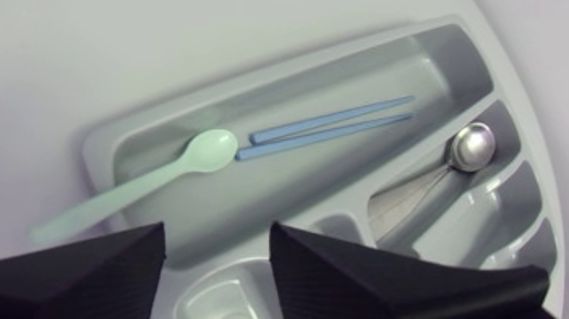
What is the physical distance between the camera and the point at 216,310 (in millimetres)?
196

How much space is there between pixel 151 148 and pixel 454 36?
304 mm

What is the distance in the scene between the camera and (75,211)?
15.2 centimetres

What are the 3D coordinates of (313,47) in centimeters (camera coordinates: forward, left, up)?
(29.6, -2.6, 9.2)

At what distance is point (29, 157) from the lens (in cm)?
17.4

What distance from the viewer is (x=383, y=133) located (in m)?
0.302

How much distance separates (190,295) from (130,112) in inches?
4.58

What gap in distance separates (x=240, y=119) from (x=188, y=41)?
6.8 centimetres

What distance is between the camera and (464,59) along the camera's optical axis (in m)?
0.340

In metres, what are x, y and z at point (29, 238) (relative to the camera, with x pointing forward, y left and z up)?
(0.161, 0.135, -0.046)

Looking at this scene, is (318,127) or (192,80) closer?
(192,80)

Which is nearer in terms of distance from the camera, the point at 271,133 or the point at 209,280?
the point at 209,280

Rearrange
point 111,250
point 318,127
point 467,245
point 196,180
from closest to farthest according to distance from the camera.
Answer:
point 111,250 < point 196,180 < point 318,127 < point 467,245

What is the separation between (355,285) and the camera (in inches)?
2.77

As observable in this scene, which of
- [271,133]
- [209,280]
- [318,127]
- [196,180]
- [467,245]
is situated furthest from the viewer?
[467,245]

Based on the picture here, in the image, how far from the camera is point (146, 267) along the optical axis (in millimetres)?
108

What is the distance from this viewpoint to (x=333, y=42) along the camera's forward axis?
309 millimetres

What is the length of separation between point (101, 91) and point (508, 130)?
14.29 inches

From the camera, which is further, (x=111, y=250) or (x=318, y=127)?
(x=318, y=127)

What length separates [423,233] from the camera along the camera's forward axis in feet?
0.865

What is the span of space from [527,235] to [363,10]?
275 mm

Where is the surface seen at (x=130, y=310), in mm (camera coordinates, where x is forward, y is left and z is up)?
(94, 43, -45)

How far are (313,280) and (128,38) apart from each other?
0.677 feet
